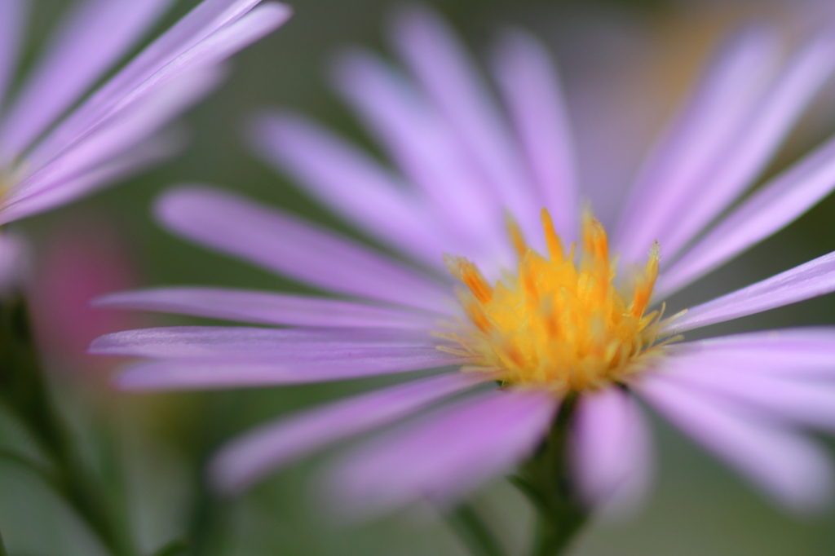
distance between the pale lavender petal at pixel (279, 370) and the yellow disc floret at pixel (557, 315) (inches): 0.7
longest extent of the pale lavender petal at pixel (279, 370) (inches): 0.5
